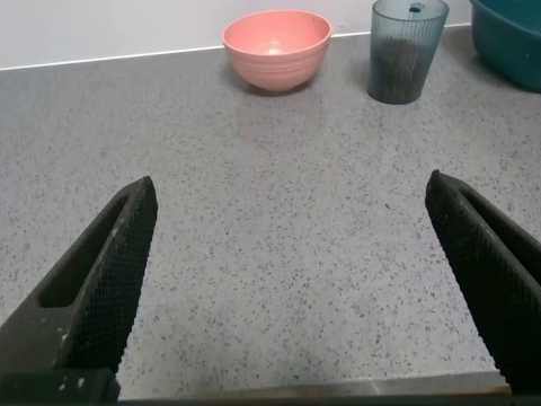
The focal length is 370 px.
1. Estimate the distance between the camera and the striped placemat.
I don't see any striped placemat in this image.
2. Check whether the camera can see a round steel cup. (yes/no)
No.
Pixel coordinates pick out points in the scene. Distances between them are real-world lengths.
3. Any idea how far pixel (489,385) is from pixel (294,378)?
Roughly 128 mm.
